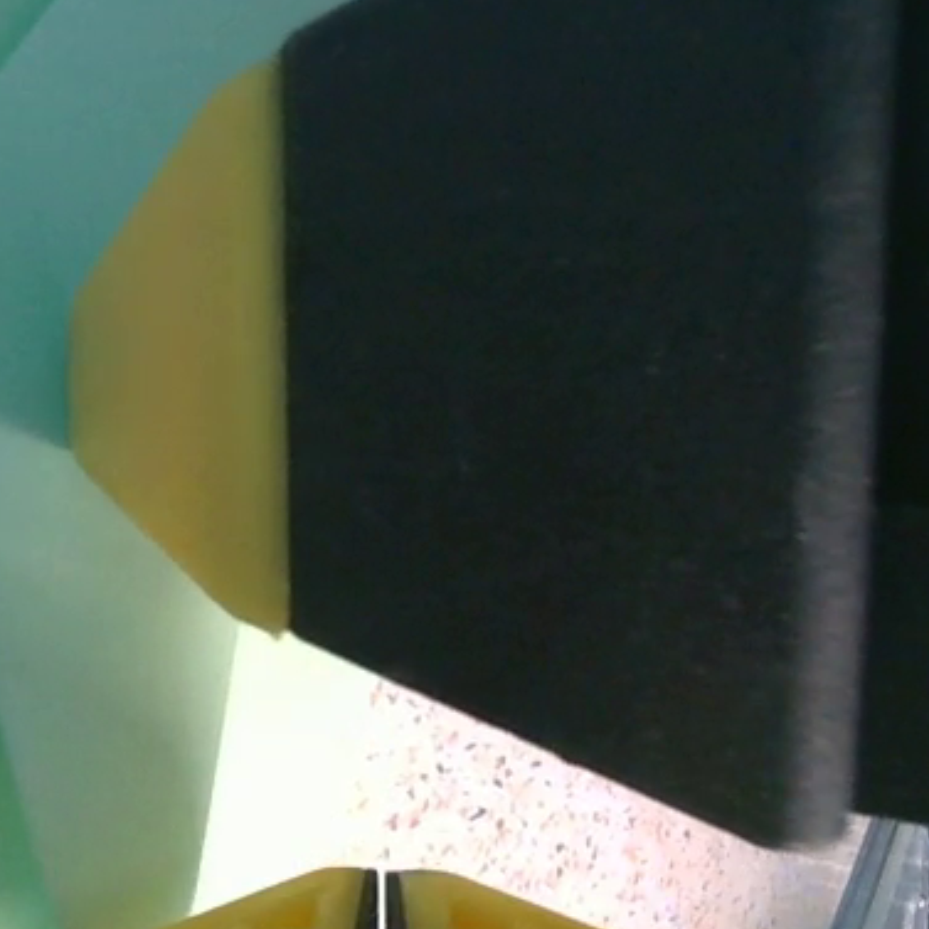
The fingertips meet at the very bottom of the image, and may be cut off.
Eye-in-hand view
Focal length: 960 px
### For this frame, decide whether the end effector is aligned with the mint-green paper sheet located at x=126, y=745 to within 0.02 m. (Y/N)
N

